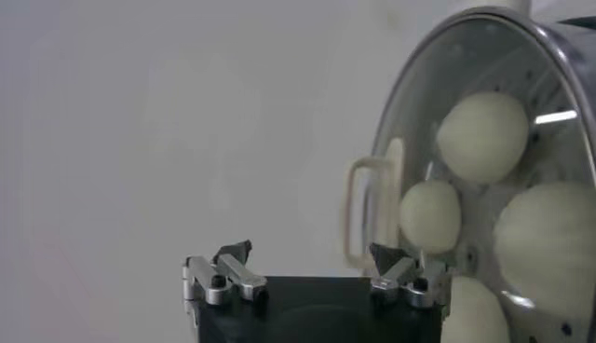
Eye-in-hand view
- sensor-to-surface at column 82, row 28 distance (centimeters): 57
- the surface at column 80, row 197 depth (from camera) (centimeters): 57
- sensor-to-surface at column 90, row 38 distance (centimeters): 57
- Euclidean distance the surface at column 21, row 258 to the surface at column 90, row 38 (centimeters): 43
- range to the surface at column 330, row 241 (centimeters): 59
